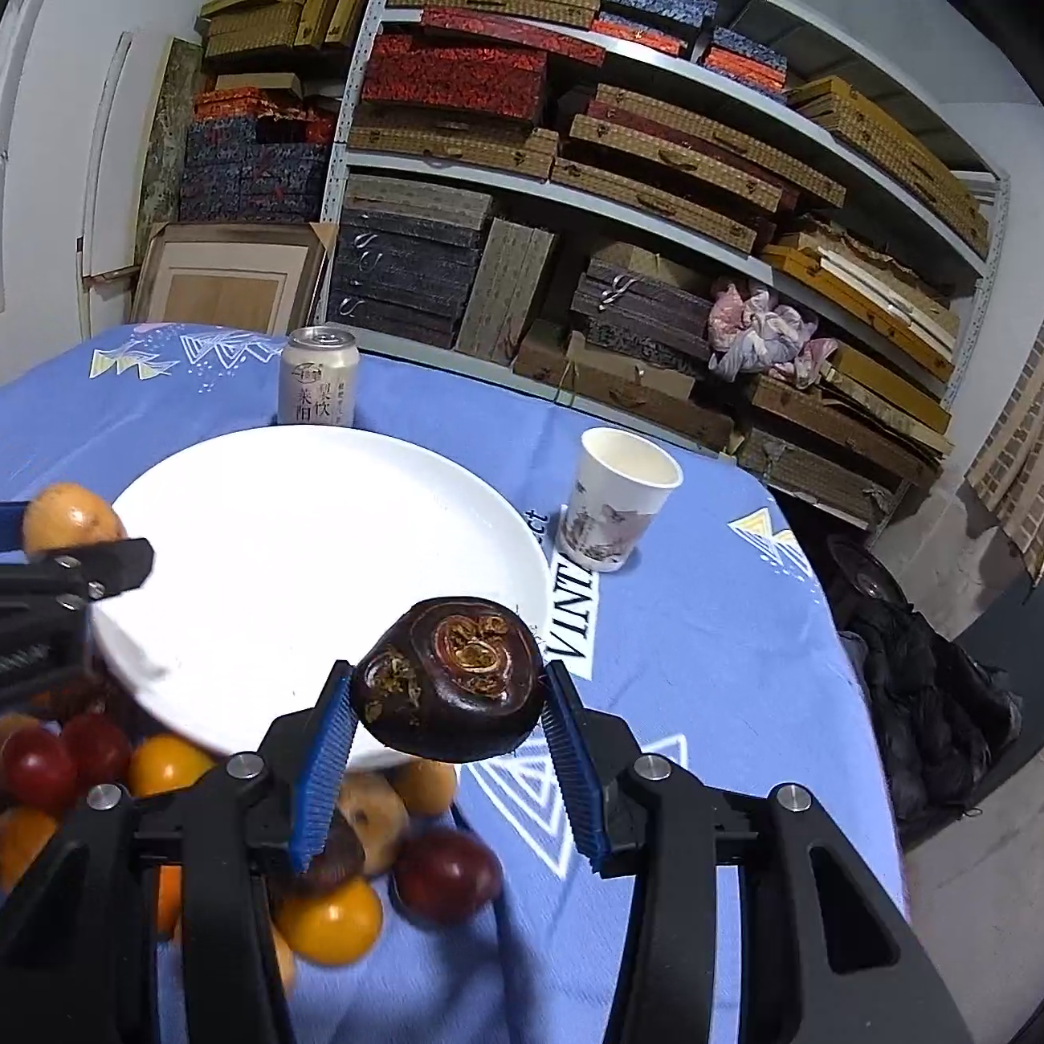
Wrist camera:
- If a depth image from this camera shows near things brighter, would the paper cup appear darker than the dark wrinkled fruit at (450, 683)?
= yes
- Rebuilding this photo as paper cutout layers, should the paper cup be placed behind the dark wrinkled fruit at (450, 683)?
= yes
